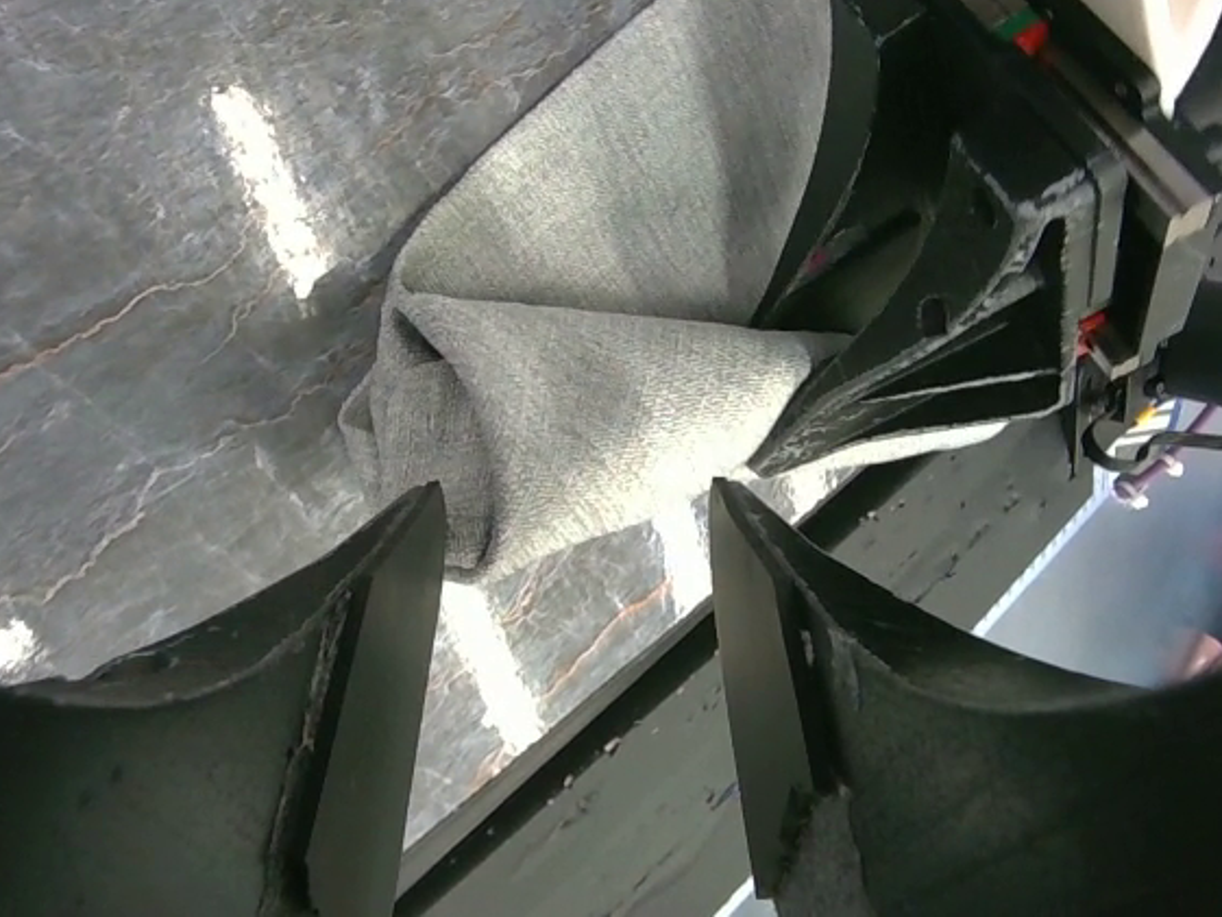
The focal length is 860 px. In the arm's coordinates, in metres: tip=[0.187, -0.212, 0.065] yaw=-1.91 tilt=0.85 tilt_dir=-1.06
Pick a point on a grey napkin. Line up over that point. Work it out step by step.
Grey napkin: pixel (569, 371)
Going straight down, the gripper lands at: (507, 468)
Offset right in the image ≈ 0.022 m
Offset up in the image ≈ 0.014 m
Image right, in the arm's axes = (cos(yaw), sin(yaw)) = (cos(-1.91), sin(-1.91)) = (-0.333, -0.943)
Image up, in the arm's axes = (-sin(yaw), cos(yaw)) = (0.943, -0.333)
Move = offset right * image right + offset up * image up = 0.022 * (-0.333, -0.943) + 0.014 * (0.943, -0.333) = (0.006, -0.025) m
Target = tip + move = (0.187, -0.212) + (0.006, -0.025) = (0.193, -0.237) m
Distance to move = sqrt(0.006^2 + (-0.025)^2) = 0.026 m
Lined up before the move (within 0.02 m)? 0.026 >= 0.02, so no
